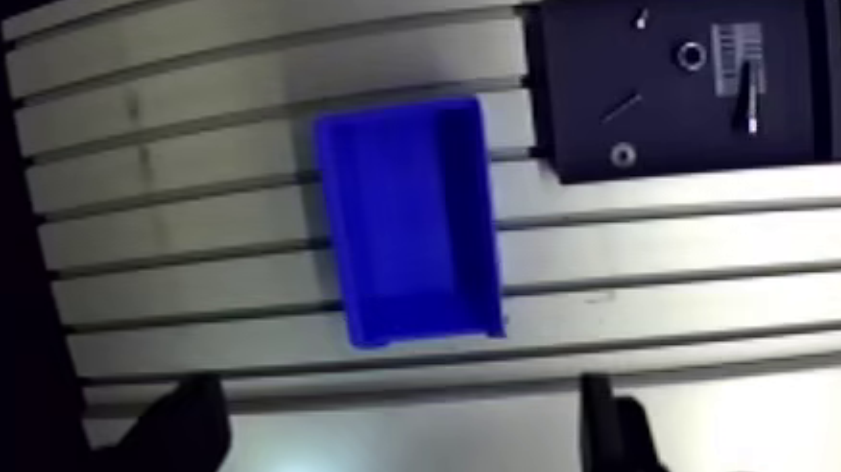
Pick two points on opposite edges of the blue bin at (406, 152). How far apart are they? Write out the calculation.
True size ~ 16.0 cm
Opposite edges: (396, 107), (424, 335)
Apparent size = sqrt((424 - 396)**2 + (335 - 107)**2) = 230 px
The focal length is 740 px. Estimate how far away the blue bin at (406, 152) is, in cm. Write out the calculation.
Distance = focal length * true size / apparent size = 740 * 16.0 / 230 = 51.5 cm
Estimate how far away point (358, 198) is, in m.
0.503
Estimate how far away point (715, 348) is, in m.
0.559
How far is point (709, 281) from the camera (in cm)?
54.0
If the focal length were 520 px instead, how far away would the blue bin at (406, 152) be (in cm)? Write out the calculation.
Distance = focal length * true size / apparent size = 520 * 16.0 / 230 = 36.2 cm
